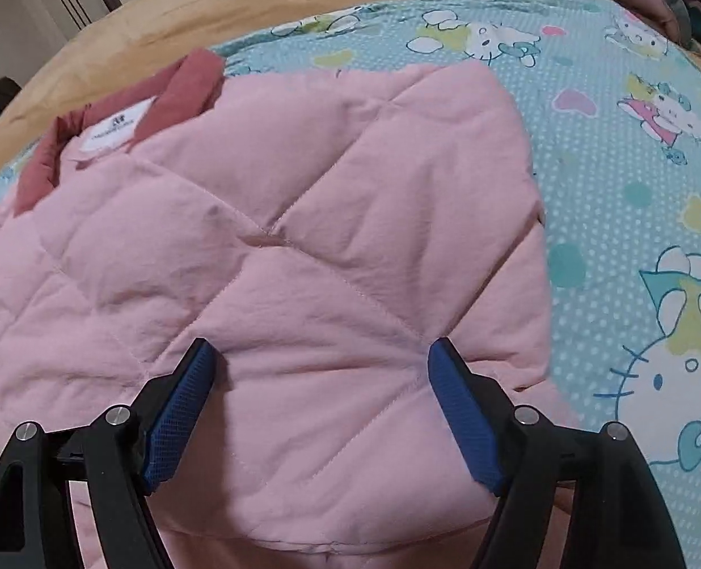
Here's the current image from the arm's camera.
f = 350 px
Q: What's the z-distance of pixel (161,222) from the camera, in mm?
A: 119 millimeters
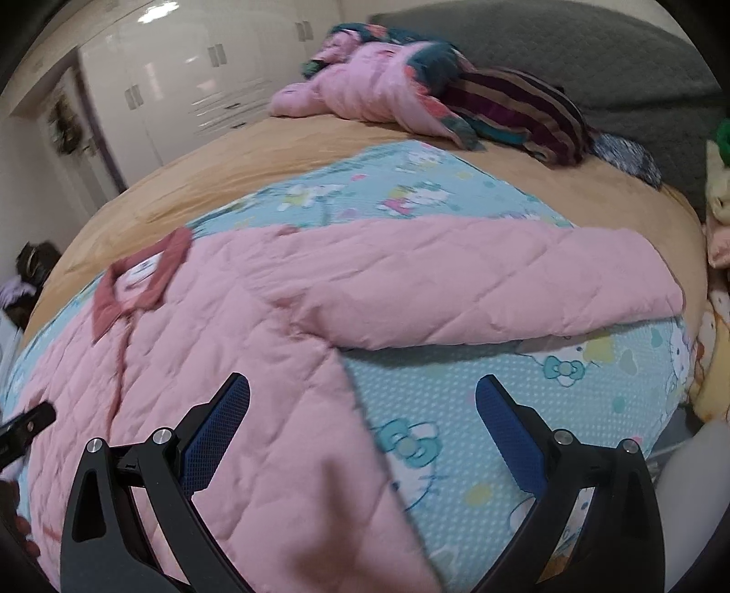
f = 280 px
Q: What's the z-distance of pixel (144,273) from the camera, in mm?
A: 351 millimeters
